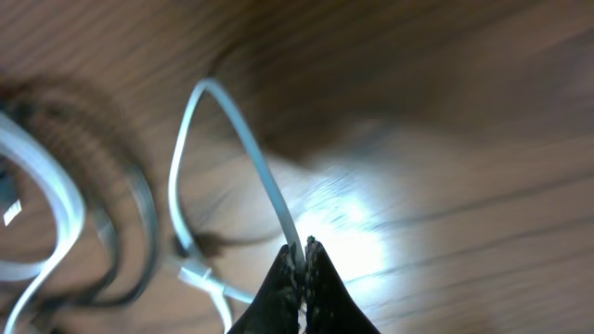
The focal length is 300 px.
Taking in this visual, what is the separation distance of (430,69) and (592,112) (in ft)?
0.206

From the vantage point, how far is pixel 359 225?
0.136m

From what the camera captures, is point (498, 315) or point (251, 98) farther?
point (498, 315)

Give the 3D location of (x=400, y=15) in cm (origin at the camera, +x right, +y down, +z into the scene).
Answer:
(3.8, -5.4, 10.8)

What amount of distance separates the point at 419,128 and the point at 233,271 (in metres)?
0.109

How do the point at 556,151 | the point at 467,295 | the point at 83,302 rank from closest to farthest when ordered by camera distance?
the point at 556,151 < the point at 467,295 < the point at 83,302

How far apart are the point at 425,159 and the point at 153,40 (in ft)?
0.391

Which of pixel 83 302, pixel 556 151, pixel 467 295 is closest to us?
pixel 556 151

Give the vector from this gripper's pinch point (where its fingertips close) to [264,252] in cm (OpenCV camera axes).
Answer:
(-1.4, 0.7, 5.0)

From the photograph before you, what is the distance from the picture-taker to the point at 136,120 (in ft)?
0.425

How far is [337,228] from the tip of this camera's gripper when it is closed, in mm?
47

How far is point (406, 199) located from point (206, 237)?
0.309 ft

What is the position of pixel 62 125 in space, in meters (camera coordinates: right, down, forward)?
(-0.104, -0.018, 0.134)

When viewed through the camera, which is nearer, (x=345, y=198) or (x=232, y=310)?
(x=345, y=198)

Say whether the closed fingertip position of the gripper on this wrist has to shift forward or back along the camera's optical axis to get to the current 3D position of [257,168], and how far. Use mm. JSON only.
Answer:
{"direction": "forward", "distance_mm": 37}

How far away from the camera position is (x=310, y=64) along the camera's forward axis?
11.6 cm

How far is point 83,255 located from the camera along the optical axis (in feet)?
0.512

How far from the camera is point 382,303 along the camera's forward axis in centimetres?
14.8

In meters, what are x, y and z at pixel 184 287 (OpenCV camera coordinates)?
(-0.057, 0.063, 0.156)

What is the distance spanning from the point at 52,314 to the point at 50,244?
48mm

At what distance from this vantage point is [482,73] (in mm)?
111

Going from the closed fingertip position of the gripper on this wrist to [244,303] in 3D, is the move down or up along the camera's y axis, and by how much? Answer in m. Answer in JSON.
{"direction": "down", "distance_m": 0.037}

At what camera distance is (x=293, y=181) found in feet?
0.432

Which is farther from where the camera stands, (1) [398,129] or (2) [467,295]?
(2) [467,295]

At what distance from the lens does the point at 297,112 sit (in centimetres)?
12.2

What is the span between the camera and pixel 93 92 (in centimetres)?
12.8
